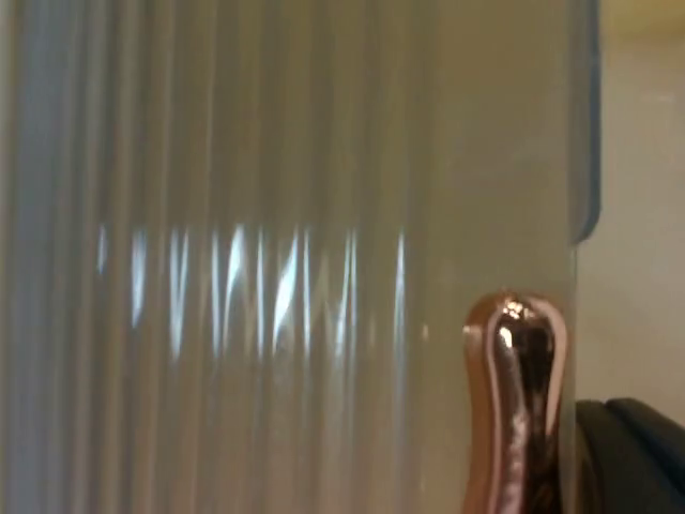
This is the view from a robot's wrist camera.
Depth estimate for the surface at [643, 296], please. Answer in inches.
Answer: 11.5 in
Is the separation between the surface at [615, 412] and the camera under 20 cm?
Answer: yep
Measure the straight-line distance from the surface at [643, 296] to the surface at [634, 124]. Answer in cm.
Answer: 7.8 cm
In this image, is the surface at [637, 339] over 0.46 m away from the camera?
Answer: nope
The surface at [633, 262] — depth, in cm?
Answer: 29.7 cm
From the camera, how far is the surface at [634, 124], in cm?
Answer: 30.1 cm
